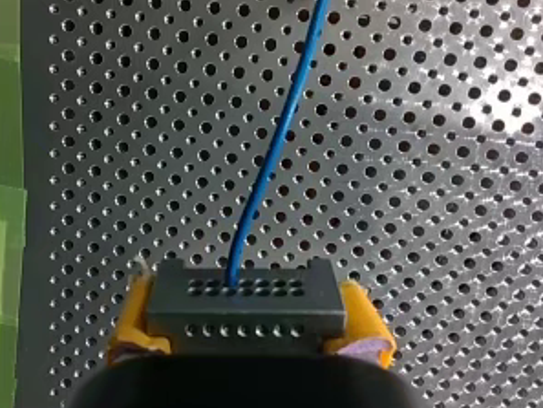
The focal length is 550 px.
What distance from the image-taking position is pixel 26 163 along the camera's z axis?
1.314ft

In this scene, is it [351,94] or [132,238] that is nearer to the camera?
[351,94]

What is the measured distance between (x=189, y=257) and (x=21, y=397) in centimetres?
19.3

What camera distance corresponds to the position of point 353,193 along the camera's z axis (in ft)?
1.32

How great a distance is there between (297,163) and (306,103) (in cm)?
4.3

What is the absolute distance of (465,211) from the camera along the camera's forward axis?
40.5cm

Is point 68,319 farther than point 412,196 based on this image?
Yes

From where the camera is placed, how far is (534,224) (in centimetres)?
40.6

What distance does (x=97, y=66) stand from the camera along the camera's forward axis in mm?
384

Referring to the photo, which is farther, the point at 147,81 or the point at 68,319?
the point at 68,319

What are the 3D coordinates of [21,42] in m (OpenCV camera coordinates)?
(-0.176, -0.113, 0.381)

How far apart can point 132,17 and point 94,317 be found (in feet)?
0.75

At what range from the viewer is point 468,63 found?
38.0cm

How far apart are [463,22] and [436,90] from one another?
0.149 ft

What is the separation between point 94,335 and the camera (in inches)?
17.07

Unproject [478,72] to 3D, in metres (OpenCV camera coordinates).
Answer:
(0.138, -0.088, 0.382)

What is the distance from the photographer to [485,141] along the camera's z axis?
393 millimetres

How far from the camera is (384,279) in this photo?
422 mm

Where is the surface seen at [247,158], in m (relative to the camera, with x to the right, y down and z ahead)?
(-0.017, -0.033, 0.398)

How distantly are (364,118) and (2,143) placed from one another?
0.26 metres

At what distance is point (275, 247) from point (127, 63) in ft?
0.56
